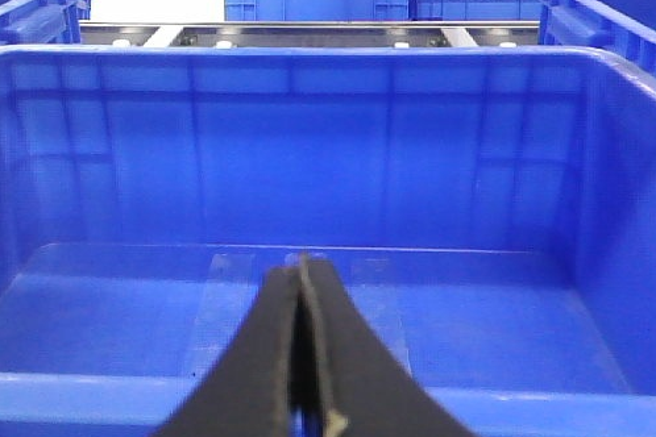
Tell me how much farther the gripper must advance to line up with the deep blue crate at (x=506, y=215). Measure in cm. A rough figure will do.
34 cm ahead.
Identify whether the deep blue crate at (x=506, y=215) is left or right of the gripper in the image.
Hmm, right.
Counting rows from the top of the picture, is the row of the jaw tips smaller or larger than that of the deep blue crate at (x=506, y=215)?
The row number is larger for the jaw tips.
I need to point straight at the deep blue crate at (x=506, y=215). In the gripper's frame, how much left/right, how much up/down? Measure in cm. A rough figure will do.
Go 16 cm to the right and 15 cm down.
